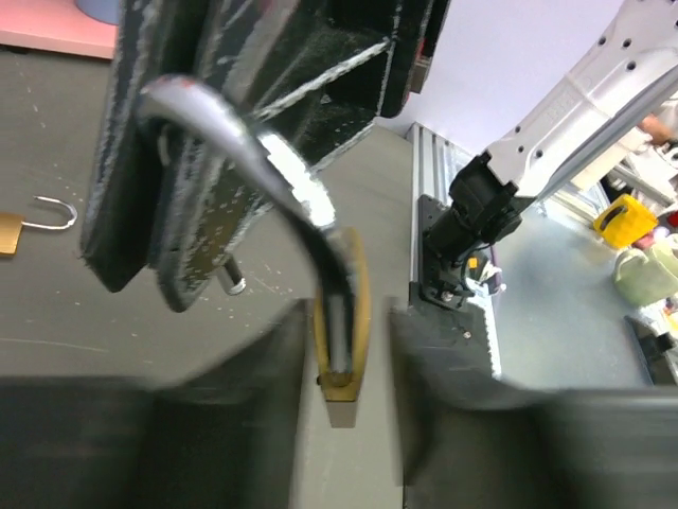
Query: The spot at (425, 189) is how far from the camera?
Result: Approximately 65.7 cm.
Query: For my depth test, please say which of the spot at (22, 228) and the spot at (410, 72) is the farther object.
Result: The spot at (22, 228).
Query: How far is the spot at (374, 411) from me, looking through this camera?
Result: Approximately 38.0 cm.
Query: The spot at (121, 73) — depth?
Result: Approximately 6.6 cm.
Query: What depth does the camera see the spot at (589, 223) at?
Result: Approximately 91.0 cm.
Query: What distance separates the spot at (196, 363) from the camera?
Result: Approximately 33.0 cm.
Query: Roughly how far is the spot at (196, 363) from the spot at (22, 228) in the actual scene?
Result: Approximately 17.4 cm.
